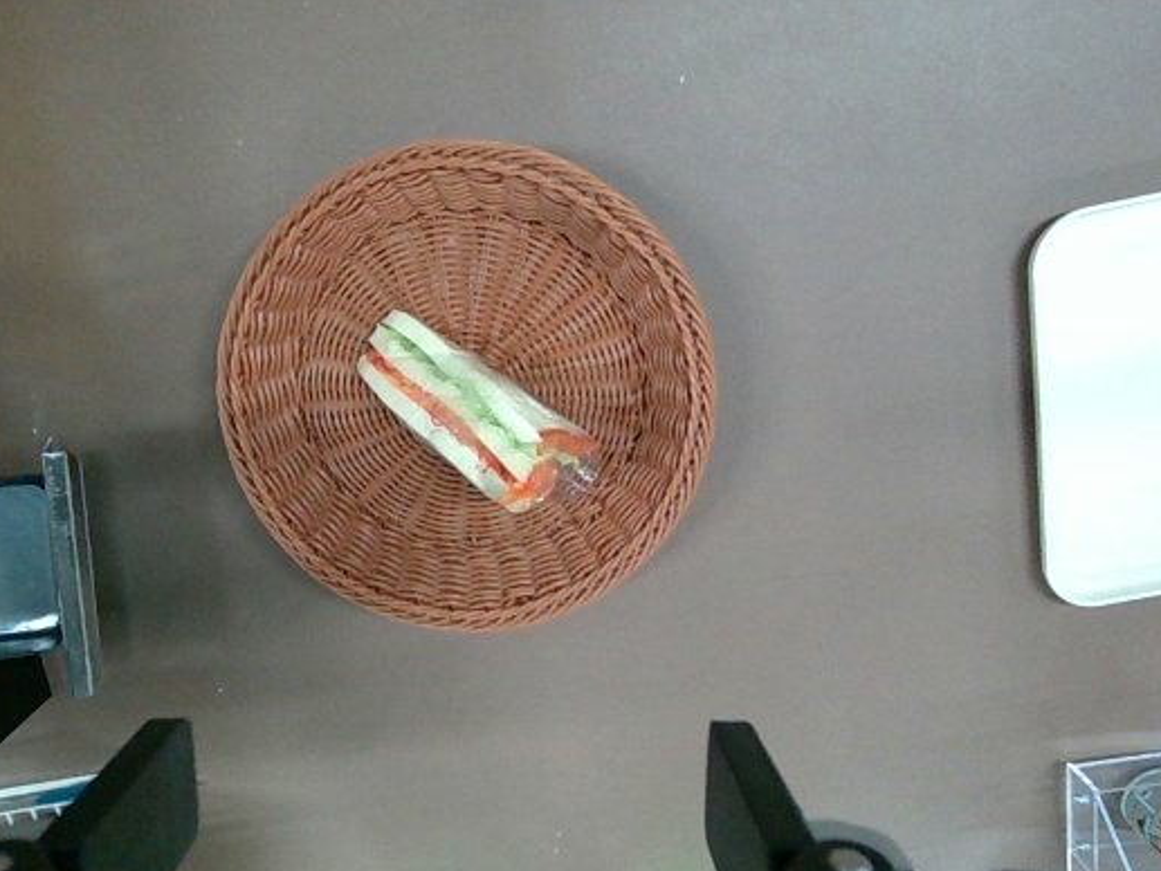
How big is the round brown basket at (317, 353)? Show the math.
Actual size ≈ 29.1 cm
Opposite edges: (216, 386), (715, 386)
Apparent size = 715 - 216 = 499 px
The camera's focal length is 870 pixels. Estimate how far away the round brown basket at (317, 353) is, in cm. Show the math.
Depth = focal length * actual size / apparent size = 870 * 29.1 / 499 = 50.7 cm
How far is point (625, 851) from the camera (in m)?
0.66
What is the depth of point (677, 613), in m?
0.60
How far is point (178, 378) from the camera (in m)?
0.56
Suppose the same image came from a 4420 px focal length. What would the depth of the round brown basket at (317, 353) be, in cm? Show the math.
Depth = focal length * actual size / apparent size = 4420 * 29.1 / 499 = 257.8 cm
